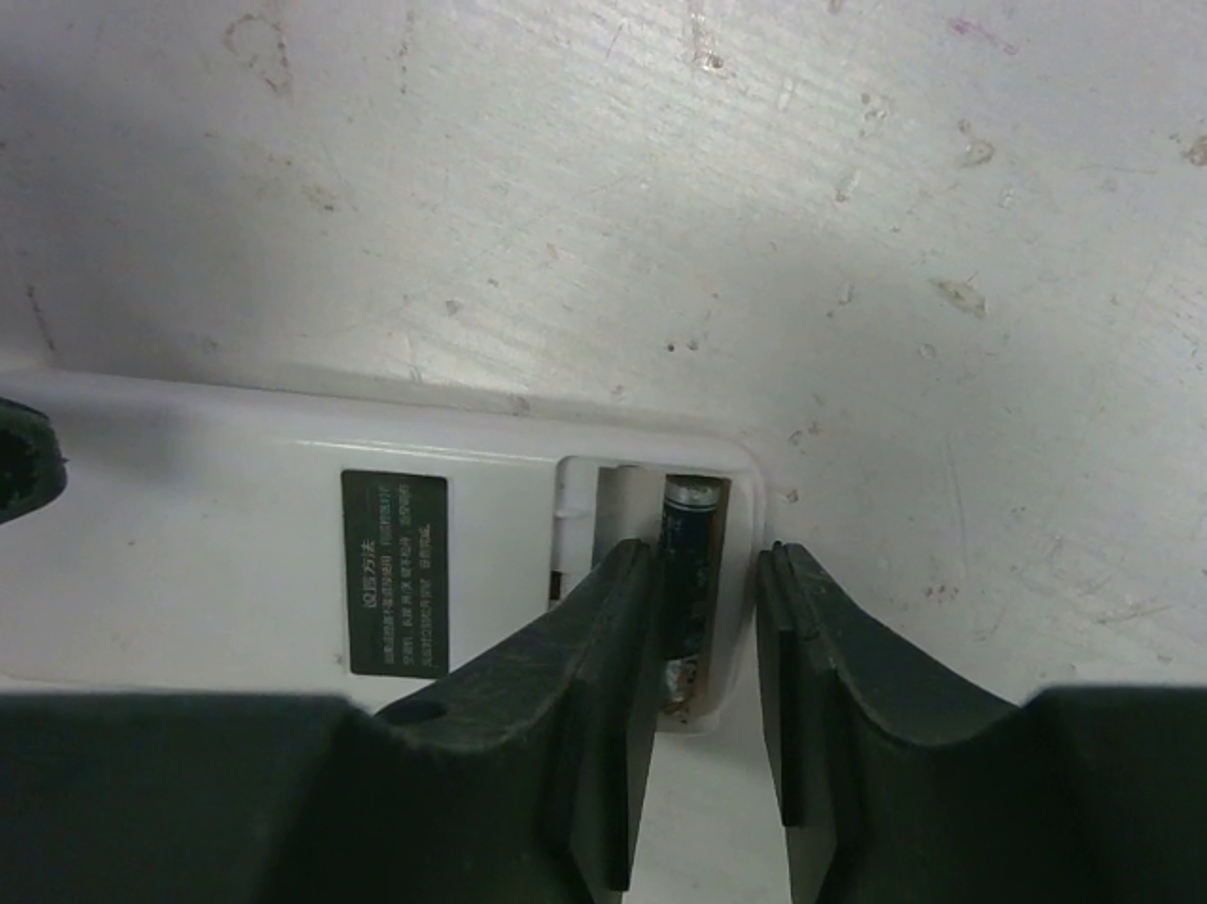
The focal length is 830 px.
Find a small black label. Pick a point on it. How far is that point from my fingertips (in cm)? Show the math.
Where the fingertips would meet: at (707, 553), depth ≈ 14.9 cm
Small black label: at (394, 572), depth ≈ 13.6 cm
Forward = object depth − fingertip depth = 13.6 − 14.9 = -1.3 cm
Right of the fingertips ≈ -5.2 cm
Down from the fingertips ≈ 0.2 cm
Straight-line distance = √(forward² + right² + down²) = √((-1.3)² + (-5.2)² + 0.2²) = 5.4 cm
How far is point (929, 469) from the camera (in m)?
0.148
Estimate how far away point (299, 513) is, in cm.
13.4
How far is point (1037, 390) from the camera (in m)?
0.144
